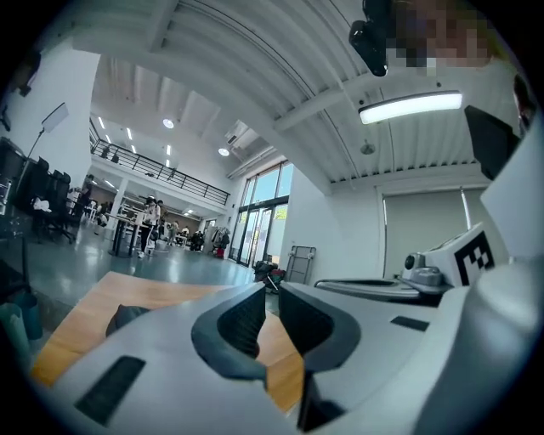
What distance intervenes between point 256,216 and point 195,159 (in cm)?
377.7

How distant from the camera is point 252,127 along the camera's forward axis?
147.4 centimetres

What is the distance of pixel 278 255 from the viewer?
3634mm

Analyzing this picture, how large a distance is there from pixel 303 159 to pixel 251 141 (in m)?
3.428

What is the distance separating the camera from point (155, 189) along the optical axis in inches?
165.56

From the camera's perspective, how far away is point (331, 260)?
2325 millimetres

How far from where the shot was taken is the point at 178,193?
15.878 ft

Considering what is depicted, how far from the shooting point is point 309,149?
1.935 meters

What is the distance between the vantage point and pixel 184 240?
5.370 metres

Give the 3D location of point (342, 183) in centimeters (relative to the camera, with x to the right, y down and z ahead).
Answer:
(161.8, -79.0, 260.5)

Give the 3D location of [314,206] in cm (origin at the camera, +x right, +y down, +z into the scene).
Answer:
(106.2, -29.2, 299.7)

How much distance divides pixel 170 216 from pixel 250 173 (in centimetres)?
436.2

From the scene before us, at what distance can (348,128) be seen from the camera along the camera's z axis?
4.491ft

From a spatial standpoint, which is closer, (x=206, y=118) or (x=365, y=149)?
(x=365, y=149)

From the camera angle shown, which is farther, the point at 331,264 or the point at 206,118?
the point at 206,118

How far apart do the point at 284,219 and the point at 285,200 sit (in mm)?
628

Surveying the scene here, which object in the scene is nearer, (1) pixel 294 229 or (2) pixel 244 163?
(1) pixel 294 229
